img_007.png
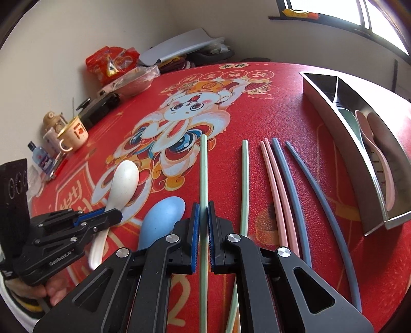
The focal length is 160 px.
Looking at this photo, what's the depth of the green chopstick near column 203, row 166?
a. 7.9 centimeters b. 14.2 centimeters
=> b
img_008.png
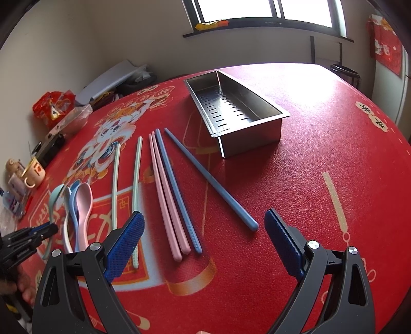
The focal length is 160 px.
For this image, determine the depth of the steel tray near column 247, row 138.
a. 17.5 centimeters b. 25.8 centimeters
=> a
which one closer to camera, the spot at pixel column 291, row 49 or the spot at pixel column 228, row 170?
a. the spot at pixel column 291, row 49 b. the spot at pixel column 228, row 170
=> b
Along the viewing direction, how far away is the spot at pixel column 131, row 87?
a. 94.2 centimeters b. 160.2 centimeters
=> a
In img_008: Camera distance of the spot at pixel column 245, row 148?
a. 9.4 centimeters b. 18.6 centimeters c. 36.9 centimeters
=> b
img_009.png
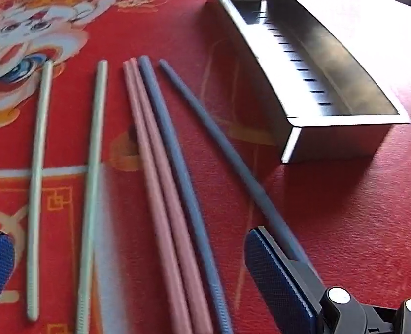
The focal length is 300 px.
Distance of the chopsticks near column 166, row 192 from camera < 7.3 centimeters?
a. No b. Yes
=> a
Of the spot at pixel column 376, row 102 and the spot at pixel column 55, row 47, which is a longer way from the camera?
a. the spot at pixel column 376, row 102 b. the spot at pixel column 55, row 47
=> b
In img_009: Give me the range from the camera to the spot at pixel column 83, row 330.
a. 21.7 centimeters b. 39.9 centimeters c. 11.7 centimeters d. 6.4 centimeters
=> c
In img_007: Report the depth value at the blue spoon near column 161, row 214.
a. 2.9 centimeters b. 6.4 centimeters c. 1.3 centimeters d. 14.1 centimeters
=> d
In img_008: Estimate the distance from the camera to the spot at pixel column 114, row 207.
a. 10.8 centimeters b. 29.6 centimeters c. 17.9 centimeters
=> c
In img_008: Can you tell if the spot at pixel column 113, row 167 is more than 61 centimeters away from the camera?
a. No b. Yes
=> a
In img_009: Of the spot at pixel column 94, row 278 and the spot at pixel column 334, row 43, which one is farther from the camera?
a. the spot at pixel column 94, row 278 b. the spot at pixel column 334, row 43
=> b
